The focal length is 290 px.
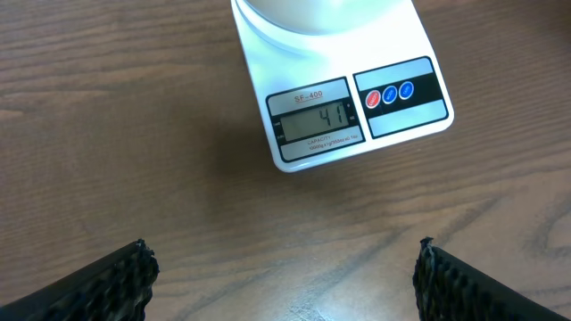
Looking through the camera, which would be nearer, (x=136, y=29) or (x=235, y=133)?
(x=235, y=133)

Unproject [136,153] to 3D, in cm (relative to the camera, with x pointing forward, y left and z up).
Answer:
(23.7, 12.4, 0.6)

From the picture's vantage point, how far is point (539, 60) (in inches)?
10.24

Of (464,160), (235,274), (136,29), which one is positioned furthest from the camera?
(136,29)

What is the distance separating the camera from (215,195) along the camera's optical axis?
23.0 centimetres

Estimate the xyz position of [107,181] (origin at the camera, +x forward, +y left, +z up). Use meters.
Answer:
(0.231, 0.145, -0.016)

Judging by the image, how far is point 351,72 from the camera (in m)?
0.233

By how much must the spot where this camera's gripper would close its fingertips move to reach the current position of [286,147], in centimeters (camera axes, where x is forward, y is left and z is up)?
(12.8, 0.0, 4.4)

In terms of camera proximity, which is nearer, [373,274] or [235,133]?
[373,274]

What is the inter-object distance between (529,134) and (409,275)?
160 millimetres

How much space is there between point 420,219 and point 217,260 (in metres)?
0.161

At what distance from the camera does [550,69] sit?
25.8 centimetres

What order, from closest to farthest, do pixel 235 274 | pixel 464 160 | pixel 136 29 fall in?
pixel 235 274 < pixel 464 160 < pixel 136 29

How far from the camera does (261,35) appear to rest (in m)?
0.231

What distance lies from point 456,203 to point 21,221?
1.125ft

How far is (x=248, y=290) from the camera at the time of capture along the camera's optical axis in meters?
0.215

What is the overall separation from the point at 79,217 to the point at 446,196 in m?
0.291

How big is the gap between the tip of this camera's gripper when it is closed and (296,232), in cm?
13.1

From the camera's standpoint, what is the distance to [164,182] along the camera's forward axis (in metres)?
0.232

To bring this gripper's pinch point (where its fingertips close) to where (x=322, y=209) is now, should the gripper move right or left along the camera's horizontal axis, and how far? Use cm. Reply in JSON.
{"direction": "right", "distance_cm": 2.8}

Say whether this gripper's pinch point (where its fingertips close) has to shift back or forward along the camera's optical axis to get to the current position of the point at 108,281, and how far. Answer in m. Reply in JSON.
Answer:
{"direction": "back", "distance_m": 0.019}

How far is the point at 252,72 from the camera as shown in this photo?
0.231 metres

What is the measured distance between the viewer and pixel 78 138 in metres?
0.239

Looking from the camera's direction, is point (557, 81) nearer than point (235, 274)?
No

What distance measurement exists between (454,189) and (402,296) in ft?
0.309

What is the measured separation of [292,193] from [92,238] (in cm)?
15.8

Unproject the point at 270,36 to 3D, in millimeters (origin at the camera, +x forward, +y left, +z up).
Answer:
(225, 13, 97)
